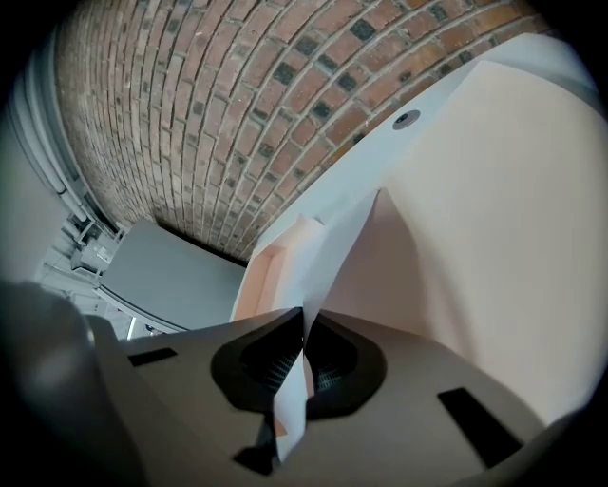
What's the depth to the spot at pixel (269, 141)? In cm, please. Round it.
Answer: around 35 cm
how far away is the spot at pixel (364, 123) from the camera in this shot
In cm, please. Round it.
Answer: around 28 cm
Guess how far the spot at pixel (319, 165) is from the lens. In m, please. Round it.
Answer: around 0.39 m
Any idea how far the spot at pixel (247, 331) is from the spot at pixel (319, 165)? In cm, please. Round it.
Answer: around 42 cm
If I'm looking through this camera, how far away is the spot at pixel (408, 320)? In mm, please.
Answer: around 105 mm
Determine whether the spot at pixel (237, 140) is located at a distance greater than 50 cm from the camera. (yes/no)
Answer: no
